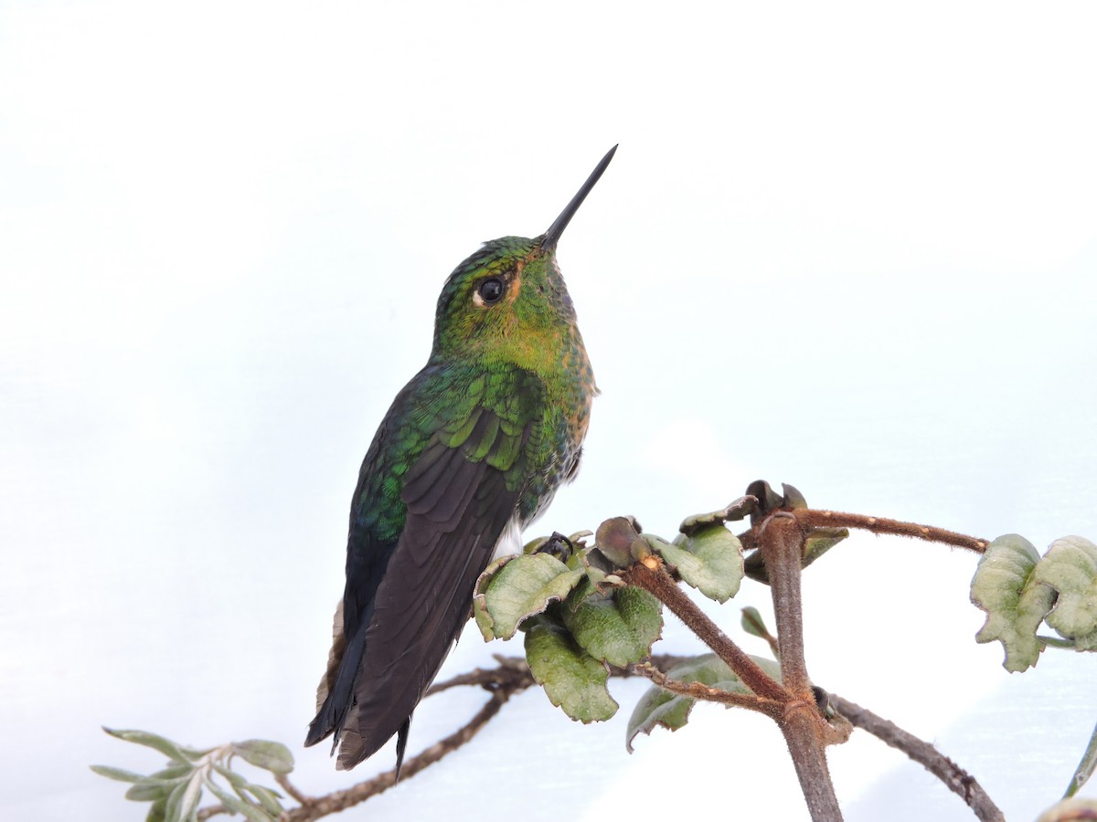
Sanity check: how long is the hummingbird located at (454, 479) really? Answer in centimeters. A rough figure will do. around 11 cm
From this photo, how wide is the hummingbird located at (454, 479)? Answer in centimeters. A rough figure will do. around 3 cm
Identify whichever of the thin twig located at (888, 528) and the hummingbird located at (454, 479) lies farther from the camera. the hummingbird
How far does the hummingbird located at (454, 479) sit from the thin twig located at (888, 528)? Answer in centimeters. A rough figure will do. around 7 cm
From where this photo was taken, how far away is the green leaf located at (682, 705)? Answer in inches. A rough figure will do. around 9 in
